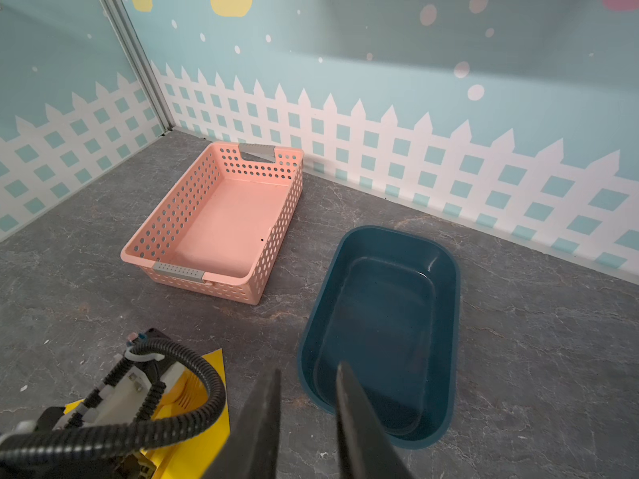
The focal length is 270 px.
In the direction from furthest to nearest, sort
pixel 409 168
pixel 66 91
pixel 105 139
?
pixel 105 139
pixel 66 91
pixel 409 168

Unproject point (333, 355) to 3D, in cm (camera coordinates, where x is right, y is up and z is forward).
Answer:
(1.7, -14.4, 36.6)

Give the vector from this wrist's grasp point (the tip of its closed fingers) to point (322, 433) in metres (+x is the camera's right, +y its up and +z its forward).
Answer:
(0.008, -0.162, 0.222)

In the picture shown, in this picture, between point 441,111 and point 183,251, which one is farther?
point 183,251

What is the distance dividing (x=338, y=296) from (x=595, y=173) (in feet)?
1.30

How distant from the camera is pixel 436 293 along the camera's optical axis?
407mm

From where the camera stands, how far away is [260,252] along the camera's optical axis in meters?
0.37

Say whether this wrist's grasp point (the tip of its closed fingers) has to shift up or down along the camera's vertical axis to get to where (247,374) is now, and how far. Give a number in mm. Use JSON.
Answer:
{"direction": "down", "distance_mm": 120}

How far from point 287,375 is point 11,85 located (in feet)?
2.53

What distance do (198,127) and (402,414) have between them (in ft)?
2.70

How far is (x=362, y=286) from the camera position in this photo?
16.76 inches

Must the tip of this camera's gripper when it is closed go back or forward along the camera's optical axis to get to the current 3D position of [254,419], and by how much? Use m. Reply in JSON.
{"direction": "back", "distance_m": 0.025}

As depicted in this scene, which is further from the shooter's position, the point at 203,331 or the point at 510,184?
the point at 510,184

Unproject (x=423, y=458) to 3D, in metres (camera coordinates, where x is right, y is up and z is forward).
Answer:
(0.111, -0.220, 0.302)

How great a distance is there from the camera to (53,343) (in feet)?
1.28

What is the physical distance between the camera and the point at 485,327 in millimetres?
385

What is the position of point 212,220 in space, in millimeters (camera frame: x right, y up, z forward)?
(-215, 37, 527)

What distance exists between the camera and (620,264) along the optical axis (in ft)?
1.49

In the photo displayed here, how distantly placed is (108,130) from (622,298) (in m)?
1.10

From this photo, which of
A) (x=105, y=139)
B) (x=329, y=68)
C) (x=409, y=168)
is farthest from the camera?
(x=105, y=139)

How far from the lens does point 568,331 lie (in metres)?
0.38

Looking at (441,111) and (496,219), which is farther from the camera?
(496,219)

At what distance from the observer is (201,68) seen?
624 mm

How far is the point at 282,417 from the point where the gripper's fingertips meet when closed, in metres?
0.28

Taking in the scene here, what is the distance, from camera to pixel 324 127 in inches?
22.02

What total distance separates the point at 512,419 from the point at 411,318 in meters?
0.14

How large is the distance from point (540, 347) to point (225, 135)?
0.78 metres
